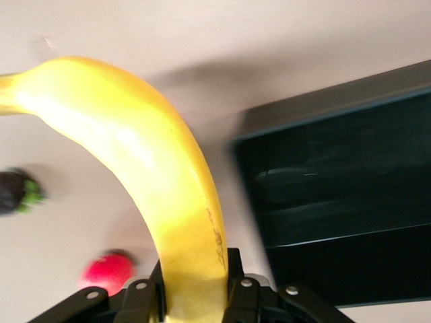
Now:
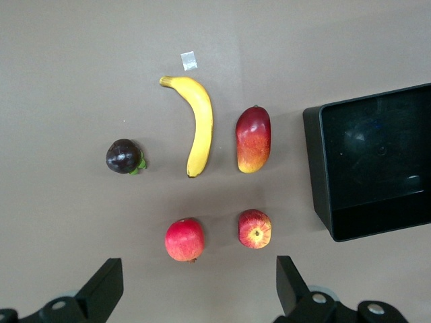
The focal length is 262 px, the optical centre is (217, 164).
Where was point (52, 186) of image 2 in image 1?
out of view
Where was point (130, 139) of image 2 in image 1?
[16, 166]
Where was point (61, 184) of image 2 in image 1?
out of view
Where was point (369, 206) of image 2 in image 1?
[355, 242]
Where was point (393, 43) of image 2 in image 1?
out of view
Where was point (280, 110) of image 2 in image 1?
[205, 115]
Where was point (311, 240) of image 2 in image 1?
hidden
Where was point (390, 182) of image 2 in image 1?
[392, 208]
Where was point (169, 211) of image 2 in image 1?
[92, 241]
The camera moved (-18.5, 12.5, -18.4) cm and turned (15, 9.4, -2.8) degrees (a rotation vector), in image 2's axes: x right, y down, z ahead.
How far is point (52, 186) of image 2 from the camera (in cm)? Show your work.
Match in image 1: out of view, so can't triangulate
Depth ≈ 50.8 cm
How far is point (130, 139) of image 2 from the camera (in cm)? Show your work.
Match in image 1: (16, 166)
Lens distortion: small
Without the rotation = (16, 166) rotated by (-15, -9.4, 2.8) degrees = (-74, 229)
Disparity in x = -74 - 130 = -204 px
Pixels from centre = -74 - 217 = -291 px
Depth = (focal length × move right - pixels from centre × move ahead) / disparity = (262 × (-18.5) - (-291) × (-18.4)) / (-204) = (-4847 - 5354.4) / (-204) = -10201.4 / (-204) = 50.0 cm
